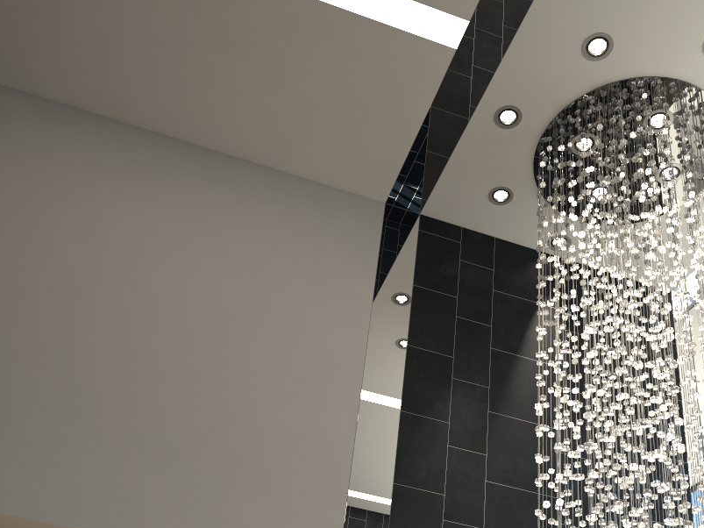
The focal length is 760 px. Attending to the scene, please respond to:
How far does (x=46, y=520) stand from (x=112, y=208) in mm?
2318

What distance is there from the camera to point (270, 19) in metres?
5.29

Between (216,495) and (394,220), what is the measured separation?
2.76m

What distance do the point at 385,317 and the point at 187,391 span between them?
1605 mm

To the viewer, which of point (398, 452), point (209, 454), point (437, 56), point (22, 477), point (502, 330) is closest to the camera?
point (22, 477)

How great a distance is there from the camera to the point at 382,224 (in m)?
6.20

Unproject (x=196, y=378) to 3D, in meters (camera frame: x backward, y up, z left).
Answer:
(-4.89, -0.73, 1.01)

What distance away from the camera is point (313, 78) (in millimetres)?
5566

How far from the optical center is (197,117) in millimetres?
5927

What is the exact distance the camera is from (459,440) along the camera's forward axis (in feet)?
16.9

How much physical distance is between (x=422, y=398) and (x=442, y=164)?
5.89 feet

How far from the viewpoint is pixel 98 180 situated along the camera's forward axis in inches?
222

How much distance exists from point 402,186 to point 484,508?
2.60 metres

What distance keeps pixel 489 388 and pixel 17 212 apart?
3.49 m

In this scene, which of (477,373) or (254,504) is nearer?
(254,504)

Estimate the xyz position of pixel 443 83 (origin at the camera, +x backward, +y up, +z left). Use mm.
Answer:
(-5475, 1160, -608)

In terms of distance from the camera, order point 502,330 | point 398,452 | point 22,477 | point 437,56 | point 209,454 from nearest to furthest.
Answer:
1. point 22,477
2. point 209,454
3. point 398,452
4. point 437,56
5. point 502,330

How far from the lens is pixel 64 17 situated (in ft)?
17.9

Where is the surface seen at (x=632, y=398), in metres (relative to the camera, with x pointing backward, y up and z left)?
(-4.46, -0.79, -1.67)

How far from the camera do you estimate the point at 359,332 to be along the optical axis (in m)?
5.49

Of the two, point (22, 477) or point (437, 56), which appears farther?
point (437, 56)

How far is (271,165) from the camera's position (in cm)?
618

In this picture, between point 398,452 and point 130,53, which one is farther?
point 130,53
